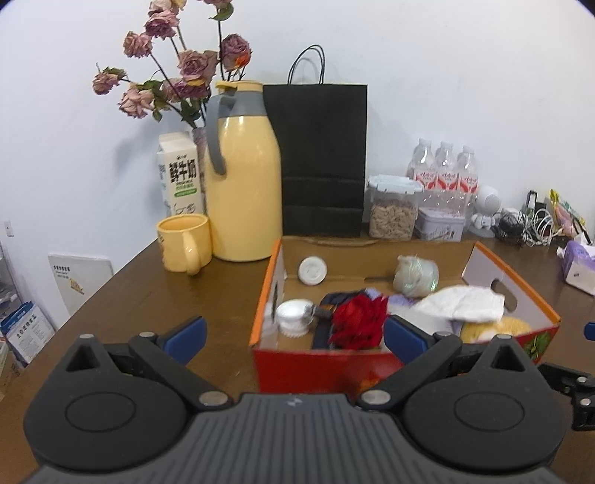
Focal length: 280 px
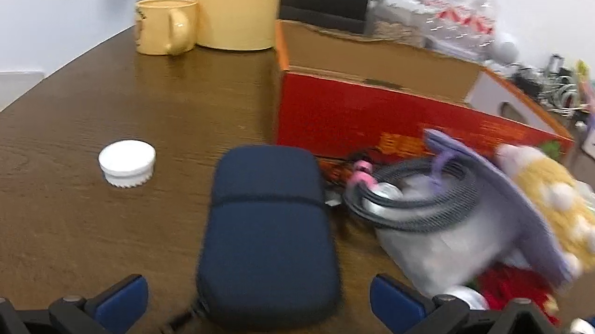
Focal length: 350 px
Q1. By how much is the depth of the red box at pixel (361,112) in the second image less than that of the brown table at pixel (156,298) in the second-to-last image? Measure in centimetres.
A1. 11.3 cm

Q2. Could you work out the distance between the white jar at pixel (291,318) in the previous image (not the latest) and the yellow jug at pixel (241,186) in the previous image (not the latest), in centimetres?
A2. around 23.6 cm

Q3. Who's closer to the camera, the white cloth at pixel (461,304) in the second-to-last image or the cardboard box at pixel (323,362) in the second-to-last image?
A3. the cardboard box

